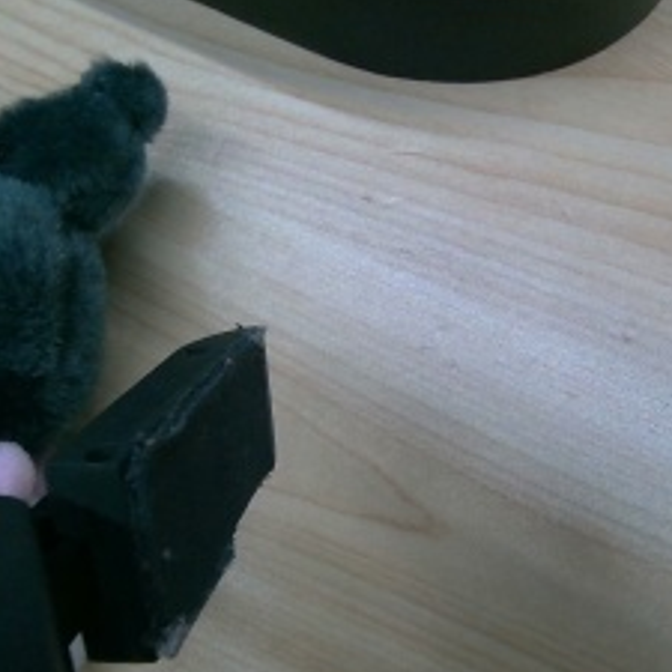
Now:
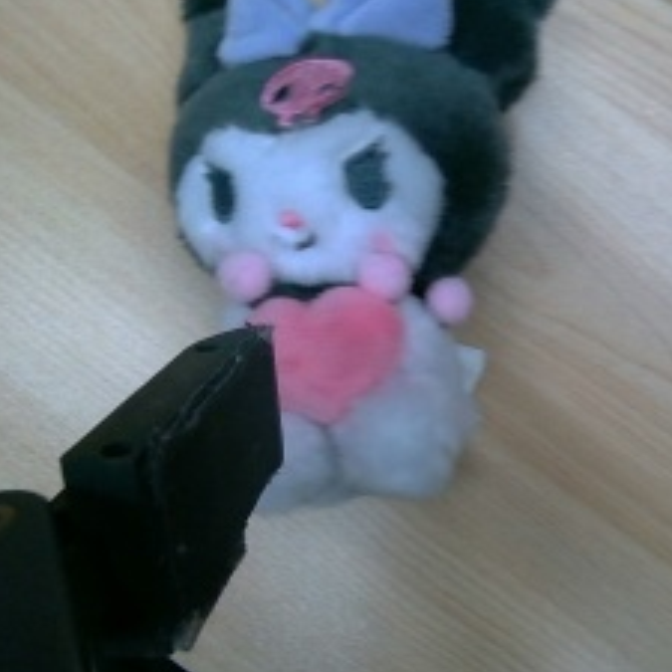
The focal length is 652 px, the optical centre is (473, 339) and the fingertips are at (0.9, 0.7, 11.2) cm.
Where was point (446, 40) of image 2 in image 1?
out of view
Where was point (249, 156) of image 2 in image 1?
out of view
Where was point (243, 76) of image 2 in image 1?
out of view
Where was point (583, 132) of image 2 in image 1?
[253, 253]
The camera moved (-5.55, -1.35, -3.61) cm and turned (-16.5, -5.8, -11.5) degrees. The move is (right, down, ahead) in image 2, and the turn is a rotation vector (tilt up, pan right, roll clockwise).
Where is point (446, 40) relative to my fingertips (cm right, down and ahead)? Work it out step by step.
Match in image 1: out of view, so can't triangulate
Depth ≈ 13.5 cm
Right of the camera = (x − centre x) × depth / focal length = (446 − 473) × 13.5 / 652 = -0.6 cm
Down from the camera = (y − centre y) × depth / focal length = (40 − 339) × 13.5 / 652 = -6.2 cm
Offset = (right, down, depth) − fingertips = (-0.6, -6.2, 13.5) − (0.9, 0.7, 11.2) = (-1.5, -6.9, 2.3) cm
Would the fingertips close on that exact spot? no
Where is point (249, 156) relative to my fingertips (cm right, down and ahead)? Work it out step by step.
Match in image 1: out of view, so can't triangulate
Depth ≈ 12.4 cm
Right of the camera = (x − centre x) × depth / focal length = (249 − 473) × 12.4 / 652 = -4.3 cm
Down from the camera = (y − centre y) × depth / focal length = (156 − 339) × 12.4 / 652 = -3.5 cm
Offset = (right, down, depth) − fingertips = (-4.3, -3.5, 12.4) − (0.9, 0.7, 11.2) = (-5.2, -4.2, 1.2) cm
Would the fingertips close on that exact spot? no
